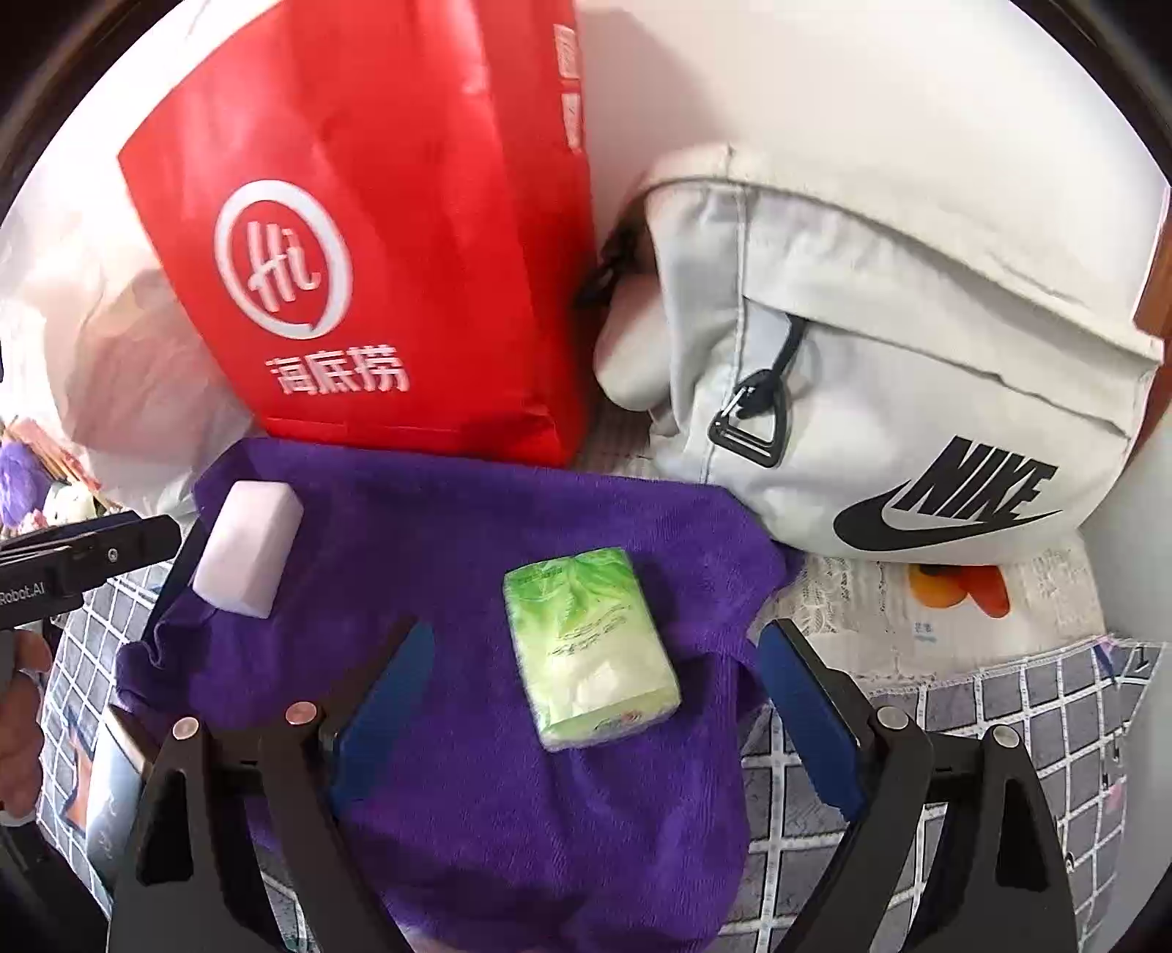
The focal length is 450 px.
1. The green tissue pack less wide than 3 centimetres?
no
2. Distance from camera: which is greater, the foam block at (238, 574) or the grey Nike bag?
the foam block
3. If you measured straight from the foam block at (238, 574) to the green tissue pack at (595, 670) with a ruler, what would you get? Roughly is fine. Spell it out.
twenty centimetres
